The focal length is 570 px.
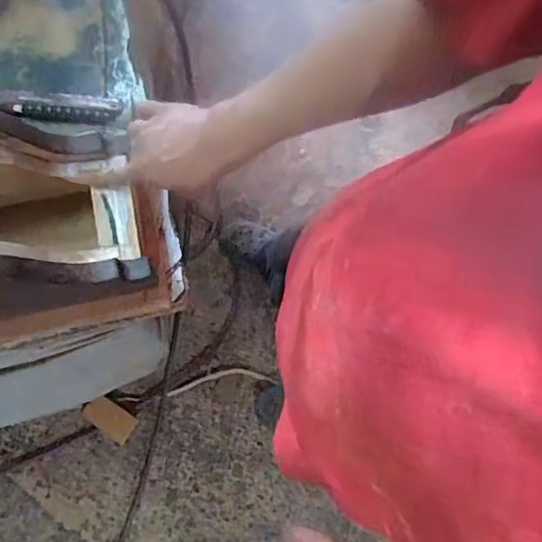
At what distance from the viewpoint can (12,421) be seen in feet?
3.976

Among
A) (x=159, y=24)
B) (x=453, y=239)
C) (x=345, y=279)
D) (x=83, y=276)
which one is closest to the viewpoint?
(x=453, y=239)

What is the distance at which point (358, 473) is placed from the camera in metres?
0.427

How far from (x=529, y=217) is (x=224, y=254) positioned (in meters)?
1.230

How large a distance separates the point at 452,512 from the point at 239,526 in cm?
114.6

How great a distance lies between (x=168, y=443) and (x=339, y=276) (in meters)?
1.067

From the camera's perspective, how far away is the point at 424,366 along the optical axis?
30.7cm

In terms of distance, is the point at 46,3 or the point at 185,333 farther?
the point at 185,333

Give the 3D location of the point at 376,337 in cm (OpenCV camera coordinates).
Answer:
(6.0, 4.0, 34.7)

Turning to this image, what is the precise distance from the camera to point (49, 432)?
1.326 m

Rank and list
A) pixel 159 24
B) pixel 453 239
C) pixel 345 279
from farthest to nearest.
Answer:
pixel 159 24, pixel 345 279, pixel 453 239

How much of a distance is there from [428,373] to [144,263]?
0.351 m

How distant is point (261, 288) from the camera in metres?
1.475

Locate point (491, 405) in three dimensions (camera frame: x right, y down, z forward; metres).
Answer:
(0.096, 0.061, 0.267)

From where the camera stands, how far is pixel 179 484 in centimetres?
134.1

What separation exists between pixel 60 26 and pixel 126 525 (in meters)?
1.094

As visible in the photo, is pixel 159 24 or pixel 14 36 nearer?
pixel 14 36

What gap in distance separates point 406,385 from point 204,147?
0.927ft

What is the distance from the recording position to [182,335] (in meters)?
1.377

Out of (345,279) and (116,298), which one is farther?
(116,298)

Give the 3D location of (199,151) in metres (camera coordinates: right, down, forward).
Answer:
(-0.067, -0.106, 0.503)

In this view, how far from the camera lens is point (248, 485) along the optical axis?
4.426 ft

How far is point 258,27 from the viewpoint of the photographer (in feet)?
5.224
